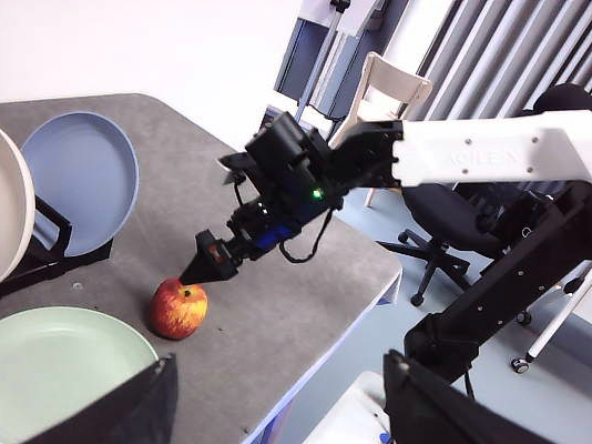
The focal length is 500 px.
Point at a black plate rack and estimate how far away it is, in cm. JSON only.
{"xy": [41, 263], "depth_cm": 65.5}
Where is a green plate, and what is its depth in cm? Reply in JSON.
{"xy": [43, 363], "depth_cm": 55.5}
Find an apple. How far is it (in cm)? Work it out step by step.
Pixel: (179, 305)
Edge pixels: (168, 338), (185, 285)
Span in the image = √((185 − 168)² + (338 − 285)²) = 56 px
Real span ≈ 7.4 cm
Depth = focal length × real span / span in the image = 500 × 7.4 / 56 = 66.1 cm
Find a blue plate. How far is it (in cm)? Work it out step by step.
Pixel: (80, 155)
Edge pixels: (58, 117), (115, 233)
Span in the image = √((115 − 58)² + (233 − 117)²) = 129 px
Real span ≈ 18.0 cm
Depth = focal length × real span / span in the image = 500 × 18.0 / 129 = 69.8 cm
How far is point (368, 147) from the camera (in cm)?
49.1
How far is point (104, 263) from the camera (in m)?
0.73
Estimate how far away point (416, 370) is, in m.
0.12
